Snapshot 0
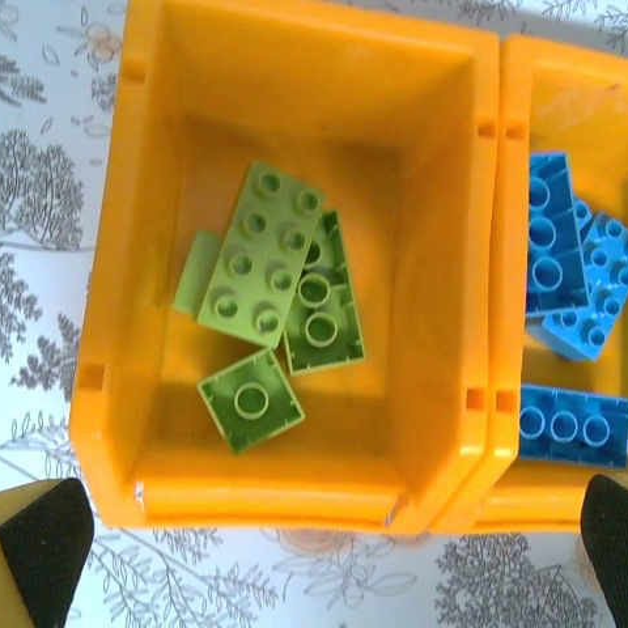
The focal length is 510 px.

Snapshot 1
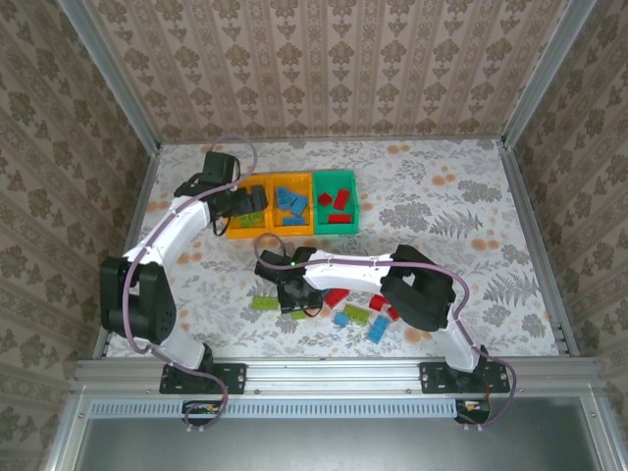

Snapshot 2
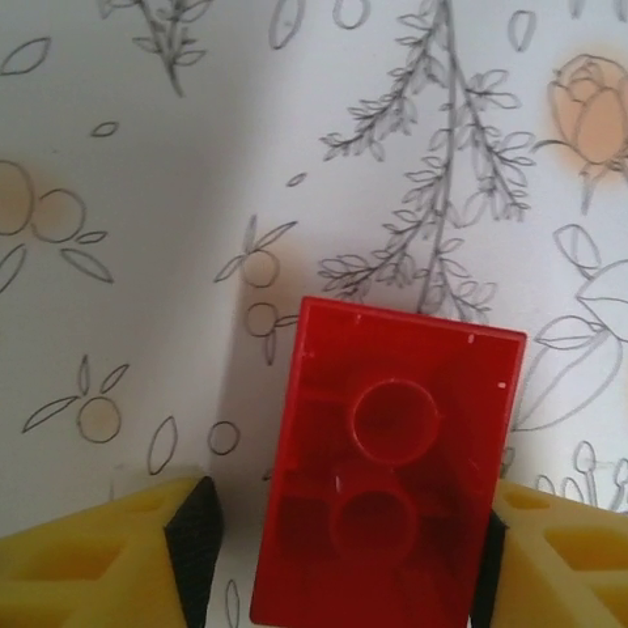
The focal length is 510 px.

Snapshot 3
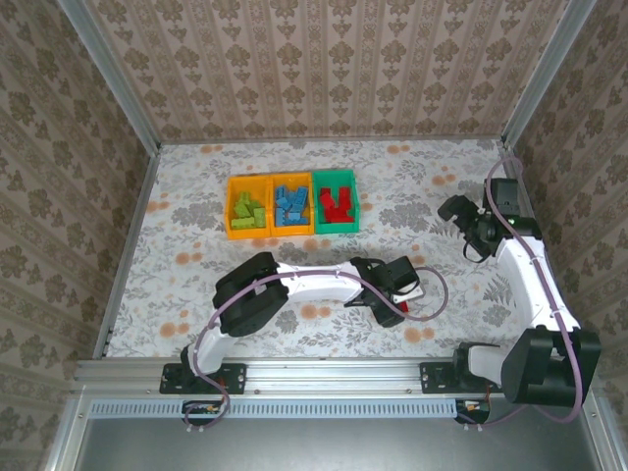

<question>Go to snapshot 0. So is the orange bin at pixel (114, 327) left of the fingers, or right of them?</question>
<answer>left</answer>
